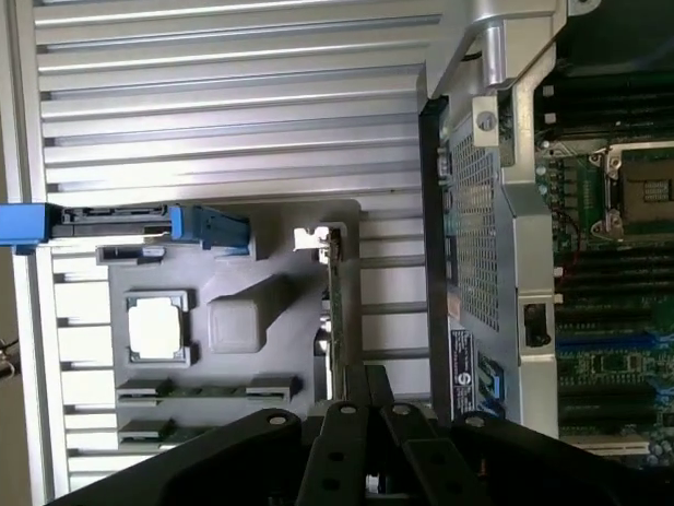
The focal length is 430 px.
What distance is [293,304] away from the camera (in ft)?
1.187

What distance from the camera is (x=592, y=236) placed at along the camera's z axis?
338 millimetres

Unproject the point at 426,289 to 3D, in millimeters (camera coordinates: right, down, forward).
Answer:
(74, 30, 354)

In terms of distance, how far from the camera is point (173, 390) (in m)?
0.365

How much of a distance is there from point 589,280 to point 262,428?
32.3 centimetres

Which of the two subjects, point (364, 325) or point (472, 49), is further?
point (364, 325)

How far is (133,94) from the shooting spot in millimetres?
373

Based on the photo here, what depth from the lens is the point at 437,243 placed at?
347 mm

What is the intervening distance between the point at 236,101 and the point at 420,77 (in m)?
0.155

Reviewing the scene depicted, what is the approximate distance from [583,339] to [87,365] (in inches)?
16.76

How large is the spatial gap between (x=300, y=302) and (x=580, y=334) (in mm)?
227

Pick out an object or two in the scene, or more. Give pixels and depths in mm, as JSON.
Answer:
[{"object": "case wall", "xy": [470, 240], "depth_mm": 270}, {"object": "grey holder", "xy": [235, 317], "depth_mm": 224}, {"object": "processor chip", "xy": [157, 326], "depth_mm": 354}, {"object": "tall expansion card", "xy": [335, 305], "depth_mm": 299}]

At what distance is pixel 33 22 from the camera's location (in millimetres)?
374

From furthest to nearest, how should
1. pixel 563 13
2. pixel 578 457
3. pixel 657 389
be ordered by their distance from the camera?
pixel 657 389, pixel 563 13, pixel 578 457

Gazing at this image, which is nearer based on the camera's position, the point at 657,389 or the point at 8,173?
the point at 657,389

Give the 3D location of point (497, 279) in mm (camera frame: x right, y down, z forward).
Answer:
(83, 13, 222)

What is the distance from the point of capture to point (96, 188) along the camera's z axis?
0.376 meters

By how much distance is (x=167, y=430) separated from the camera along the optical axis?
0.362 metres
